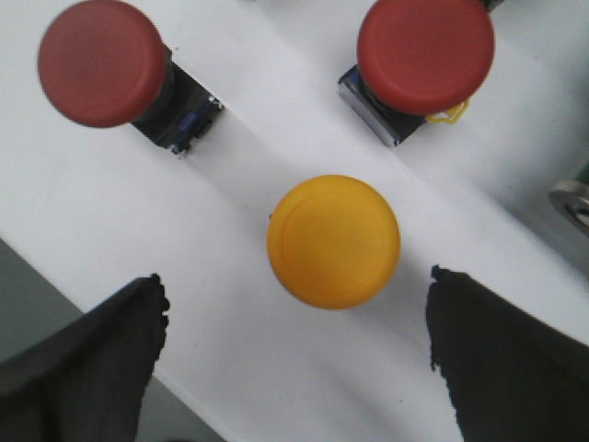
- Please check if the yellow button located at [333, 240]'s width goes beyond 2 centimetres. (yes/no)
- yes
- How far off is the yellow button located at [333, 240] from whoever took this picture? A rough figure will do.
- 0.13 metres
